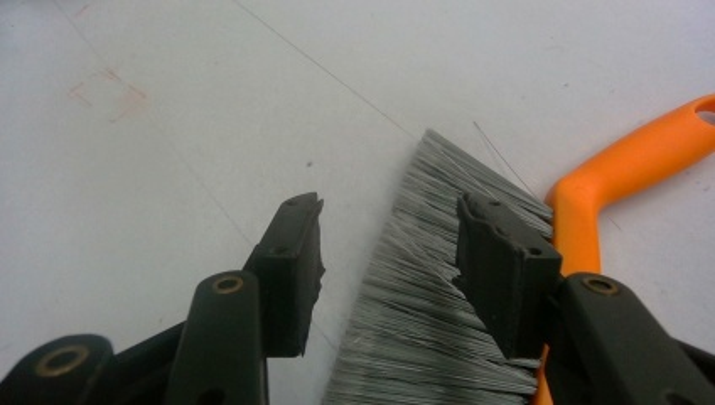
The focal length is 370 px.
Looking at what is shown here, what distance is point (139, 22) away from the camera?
0.789 feet

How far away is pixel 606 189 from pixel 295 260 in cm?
13.8

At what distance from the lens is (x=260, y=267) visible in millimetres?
73

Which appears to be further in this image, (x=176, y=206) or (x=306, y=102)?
(x=306, y=102)

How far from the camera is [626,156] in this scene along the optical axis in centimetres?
15.3

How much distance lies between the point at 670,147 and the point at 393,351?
14.1 centimetres

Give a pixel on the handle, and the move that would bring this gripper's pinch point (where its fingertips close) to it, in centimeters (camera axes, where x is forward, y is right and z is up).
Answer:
[624, 169], offset (3.8, 10.2, 2.0)

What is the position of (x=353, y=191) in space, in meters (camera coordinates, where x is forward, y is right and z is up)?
(0.168, -0.002, 0.005)

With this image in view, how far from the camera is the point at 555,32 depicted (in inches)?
8.42

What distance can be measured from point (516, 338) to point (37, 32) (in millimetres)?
325

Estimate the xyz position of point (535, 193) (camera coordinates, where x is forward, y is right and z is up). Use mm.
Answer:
(163, 80, 4)

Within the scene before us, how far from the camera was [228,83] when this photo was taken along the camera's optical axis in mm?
208

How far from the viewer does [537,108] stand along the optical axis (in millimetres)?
186

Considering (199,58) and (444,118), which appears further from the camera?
(199,58)

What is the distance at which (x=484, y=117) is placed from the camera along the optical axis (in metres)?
0.186

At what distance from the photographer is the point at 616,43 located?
20.8 cm

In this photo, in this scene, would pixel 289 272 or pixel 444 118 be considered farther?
pixel 444 118

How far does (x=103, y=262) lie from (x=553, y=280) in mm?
171
